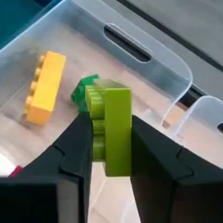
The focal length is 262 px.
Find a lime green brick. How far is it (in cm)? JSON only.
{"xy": [111, 129], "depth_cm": 9.1}
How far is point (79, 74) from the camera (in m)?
0.30
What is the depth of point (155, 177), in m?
0.07
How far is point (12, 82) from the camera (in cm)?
25.4
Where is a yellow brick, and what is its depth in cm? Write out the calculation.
Position in the image: (42, 86)
Opposite edges: (34, 124), (53, 52)
Size in the image = sqrt((53 - 34)^2 + (124 - 52)^2) = 74 px
Physical size ≈ 7.2 cm
Depth = focal length * physical size / size in the image = 262 * 7.2 / 74 = 25.5 cm
